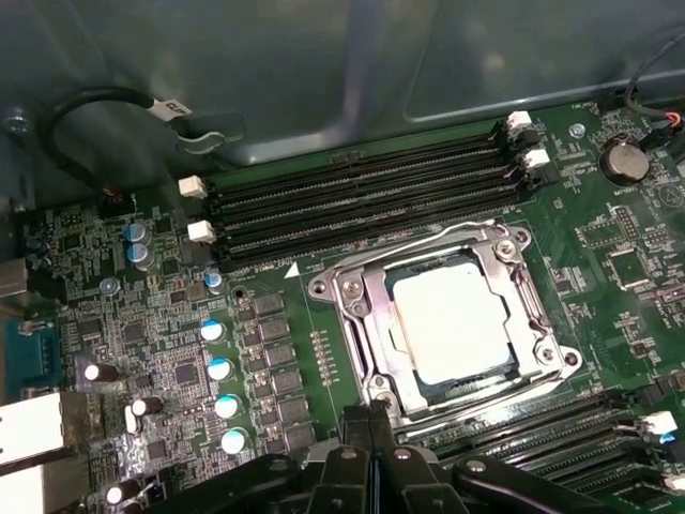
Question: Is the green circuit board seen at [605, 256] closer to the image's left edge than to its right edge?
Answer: No

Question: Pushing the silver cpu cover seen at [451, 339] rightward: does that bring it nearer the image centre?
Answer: No

